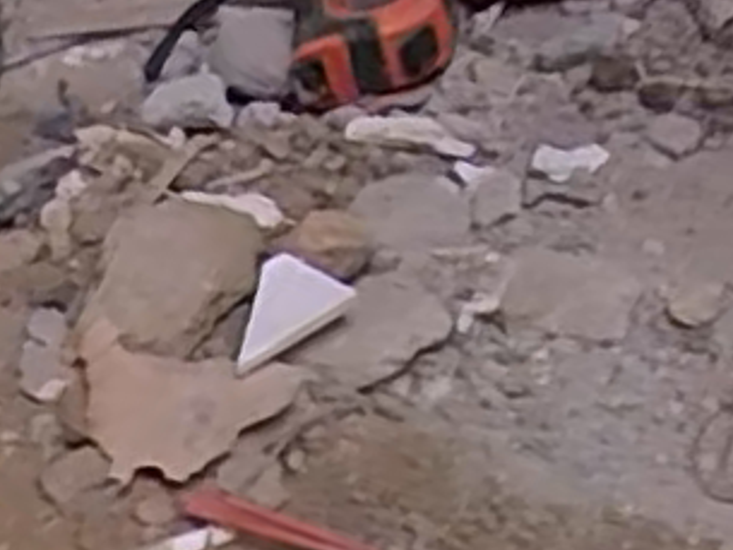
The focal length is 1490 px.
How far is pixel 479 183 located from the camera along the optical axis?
0.659 m

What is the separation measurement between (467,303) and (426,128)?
150 mm

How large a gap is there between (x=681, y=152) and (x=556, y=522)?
244 mm

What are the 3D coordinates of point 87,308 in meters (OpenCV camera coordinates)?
(-0.109, 0.013, 0.578)

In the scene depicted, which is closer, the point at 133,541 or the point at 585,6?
the point at 133,541

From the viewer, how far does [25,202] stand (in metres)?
0.661

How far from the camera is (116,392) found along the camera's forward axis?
0.543m

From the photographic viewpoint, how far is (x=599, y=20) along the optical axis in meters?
0.768

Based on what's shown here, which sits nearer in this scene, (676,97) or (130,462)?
(130,462)

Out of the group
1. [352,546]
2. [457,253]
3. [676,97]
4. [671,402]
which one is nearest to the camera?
[352,546]

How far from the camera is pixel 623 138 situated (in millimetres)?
682

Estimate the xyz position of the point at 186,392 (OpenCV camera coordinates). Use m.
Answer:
(-0.065, 0.042, 0.532)

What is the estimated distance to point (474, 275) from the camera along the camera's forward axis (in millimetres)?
599

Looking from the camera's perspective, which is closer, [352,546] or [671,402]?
[352,546]

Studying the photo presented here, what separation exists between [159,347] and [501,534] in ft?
0.495

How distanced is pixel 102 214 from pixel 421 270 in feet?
0.483

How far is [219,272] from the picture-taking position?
605 mm

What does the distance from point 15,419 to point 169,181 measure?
0.501 feet

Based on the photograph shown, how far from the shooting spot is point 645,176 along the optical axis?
2.160 ft

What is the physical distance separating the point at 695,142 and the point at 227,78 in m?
0.231

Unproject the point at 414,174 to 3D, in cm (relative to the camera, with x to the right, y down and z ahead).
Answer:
(2.1, -4.5, 66.6)

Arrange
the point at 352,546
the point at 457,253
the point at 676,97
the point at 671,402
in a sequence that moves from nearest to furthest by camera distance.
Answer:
1. the point at 352,546
2. the point at 671,402
3. the point at 457,253
4. the point at 676,97

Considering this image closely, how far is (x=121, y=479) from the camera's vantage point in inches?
20.24
